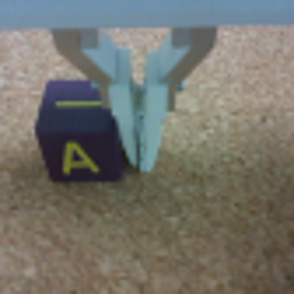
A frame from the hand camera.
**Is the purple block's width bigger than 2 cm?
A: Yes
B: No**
A

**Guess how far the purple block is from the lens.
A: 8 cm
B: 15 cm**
B

